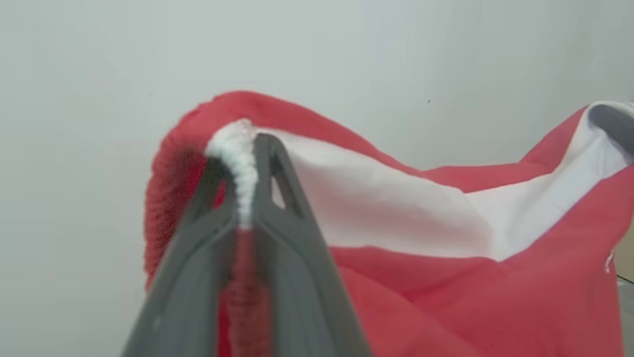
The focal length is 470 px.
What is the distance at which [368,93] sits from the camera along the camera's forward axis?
1.872 ft

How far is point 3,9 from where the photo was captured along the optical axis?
0.279m

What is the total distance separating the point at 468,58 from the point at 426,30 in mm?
139

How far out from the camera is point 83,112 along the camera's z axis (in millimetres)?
341

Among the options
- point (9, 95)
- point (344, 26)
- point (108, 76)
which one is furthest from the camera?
point (344, 26)

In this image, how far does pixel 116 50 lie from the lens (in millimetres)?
345

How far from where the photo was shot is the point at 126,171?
1.257 ft

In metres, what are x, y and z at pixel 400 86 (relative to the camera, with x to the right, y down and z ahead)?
(0.105, -0.118, 0.606)

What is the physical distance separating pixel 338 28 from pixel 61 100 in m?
0.303

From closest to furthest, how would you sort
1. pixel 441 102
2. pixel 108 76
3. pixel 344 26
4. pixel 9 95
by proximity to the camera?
pixel 9 95 < pixel 108 76 < pixel 344 26 < pixel 441 102

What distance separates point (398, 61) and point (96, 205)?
0.400 metres

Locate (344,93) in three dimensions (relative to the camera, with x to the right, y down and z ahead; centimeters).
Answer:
(3.2, -10.0, 54.3)

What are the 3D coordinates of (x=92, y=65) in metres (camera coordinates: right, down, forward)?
(-0.177, -0.089, 0.334)

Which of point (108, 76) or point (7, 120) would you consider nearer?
point (7, 120)

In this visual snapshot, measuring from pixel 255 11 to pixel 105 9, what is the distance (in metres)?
0.146

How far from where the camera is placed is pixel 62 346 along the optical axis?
390mm

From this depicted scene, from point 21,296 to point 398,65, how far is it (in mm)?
484

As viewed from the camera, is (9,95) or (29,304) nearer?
(9,95)

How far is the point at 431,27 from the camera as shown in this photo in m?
0.616

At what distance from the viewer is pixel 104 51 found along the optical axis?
338mm

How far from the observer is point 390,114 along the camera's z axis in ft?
1.999
